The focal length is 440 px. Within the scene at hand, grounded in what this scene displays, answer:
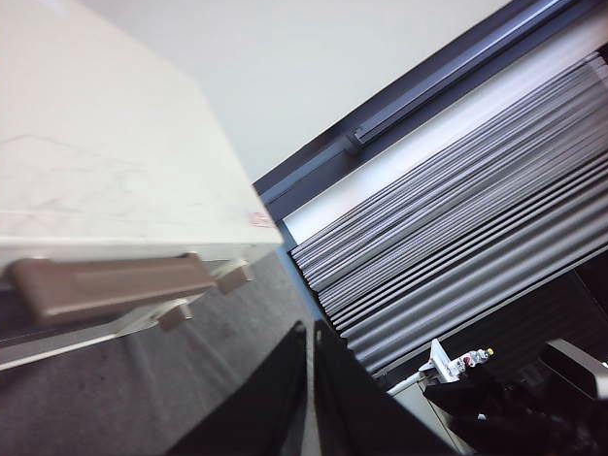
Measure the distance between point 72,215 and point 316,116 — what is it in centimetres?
130.6

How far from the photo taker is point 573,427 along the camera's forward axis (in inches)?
12.33

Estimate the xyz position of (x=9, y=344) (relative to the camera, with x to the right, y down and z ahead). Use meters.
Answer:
(-0.192, 0.076, 0.290)

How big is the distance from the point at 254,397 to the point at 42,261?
0.147 metres

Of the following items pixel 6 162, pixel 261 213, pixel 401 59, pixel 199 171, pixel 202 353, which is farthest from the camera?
pixel 401 59

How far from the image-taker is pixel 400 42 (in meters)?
1.284

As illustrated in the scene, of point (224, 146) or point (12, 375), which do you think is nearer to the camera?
point (12, 375)

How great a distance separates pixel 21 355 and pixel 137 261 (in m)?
0.159

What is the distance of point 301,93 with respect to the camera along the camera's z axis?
4.125 feet

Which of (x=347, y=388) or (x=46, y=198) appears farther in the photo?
(x=46, y=198)

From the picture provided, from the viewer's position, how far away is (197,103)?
1.431 feet

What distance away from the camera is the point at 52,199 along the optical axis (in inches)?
7.53

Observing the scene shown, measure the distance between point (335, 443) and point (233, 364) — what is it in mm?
584

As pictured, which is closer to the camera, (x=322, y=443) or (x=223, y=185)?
(x=322, y=443)

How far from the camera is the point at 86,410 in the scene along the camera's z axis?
39.0 centimetres

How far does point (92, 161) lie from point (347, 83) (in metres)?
1.212

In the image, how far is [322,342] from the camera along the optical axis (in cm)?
10.3

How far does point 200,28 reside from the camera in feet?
2.723

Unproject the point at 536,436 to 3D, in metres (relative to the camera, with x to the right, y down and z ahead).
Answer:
(0.169, 0.151, 0.319)

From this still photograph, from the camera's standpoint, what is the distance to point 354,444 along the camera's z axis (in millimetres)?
67

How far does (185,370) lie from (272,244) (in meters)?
0.227

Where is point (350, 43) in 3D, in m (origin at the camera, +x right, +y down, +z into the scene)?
(0.120, -0.480, 1.145)

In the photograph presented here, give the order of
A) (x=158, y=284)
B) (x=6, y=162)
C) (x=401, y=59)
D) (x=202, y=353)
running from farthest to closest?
(x=401, y=59) → (x=202, y=353) → (x=158, y=284) → (x=6, y=162)
